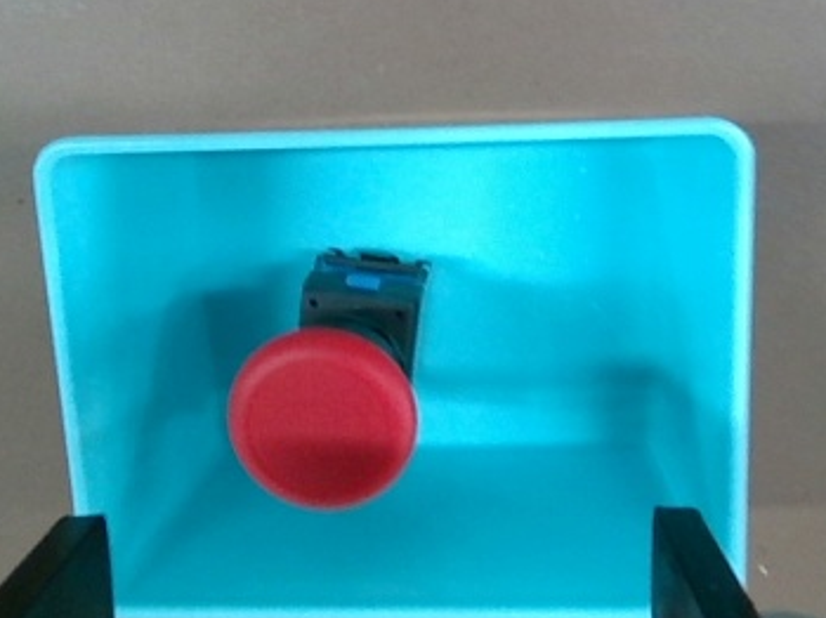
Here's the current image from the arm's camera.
(1) Suppose the left side of the image were blacked out. Would the part of the blue bin @ (586, 324) be hidden?
Solution: No
(2) Which vertical rule-of-thirds line is the blue bin @ (586, 324) nearer to: right or left?
Solution: Right
